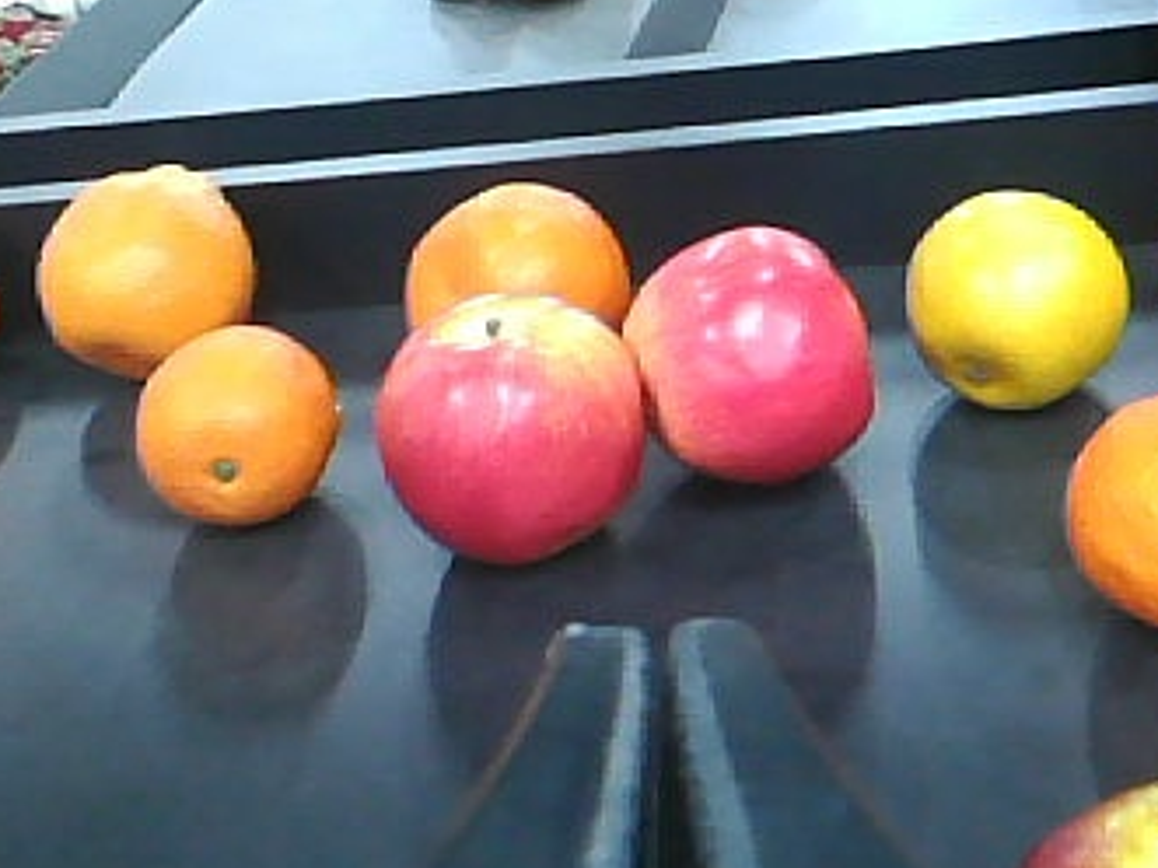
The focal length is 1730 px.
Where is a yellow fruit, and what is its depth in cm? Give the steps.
Pixel: (1019, 299)
Edges: (907, 299), (1128, 299)
Size in the image = 1128 - 907 = 221 px
True size ≈ 8.2 cm
Distance = focal length * true size / size in the image = 1730 * 8.2 / 221 = 64.2 cm
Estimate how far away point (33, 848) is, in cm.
52.5
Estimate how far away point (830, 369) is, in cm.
60.8
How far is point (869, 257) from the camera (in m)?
0.824
